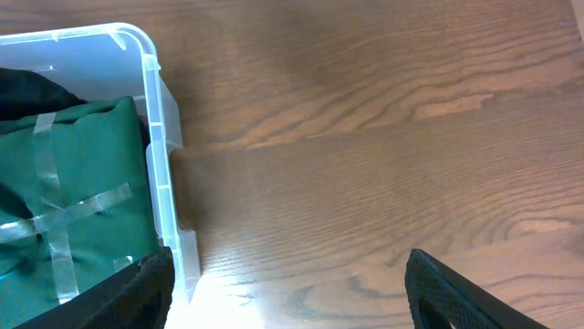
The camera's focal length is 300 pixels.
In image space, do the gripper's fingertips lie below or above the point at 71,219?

Below

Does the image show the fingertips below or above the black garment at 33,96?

Below

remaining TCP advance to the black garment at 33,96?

19.8 cm

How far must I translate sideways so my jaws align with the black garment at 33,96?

Left 23.8 cm

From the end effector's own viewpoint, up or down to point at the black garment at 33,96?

Up

